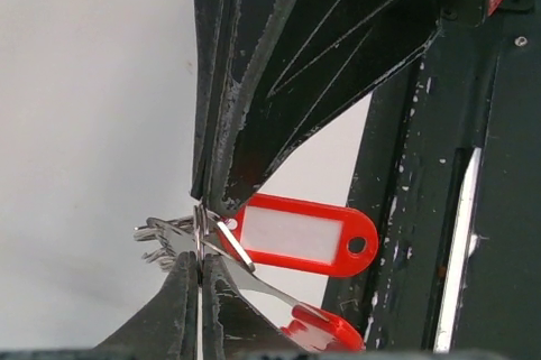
**Question:** Can the hand, opened 4 centimeters, get around the red-tagged key at pixel 301,236? Return JSON.
**Answer:** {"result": true}

**Question:** Could you tell me how long the red-tagged key at pixel 301,236 is in the real world? I need it in cm. Return JSON.
**Answer:** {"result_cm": 4.7}

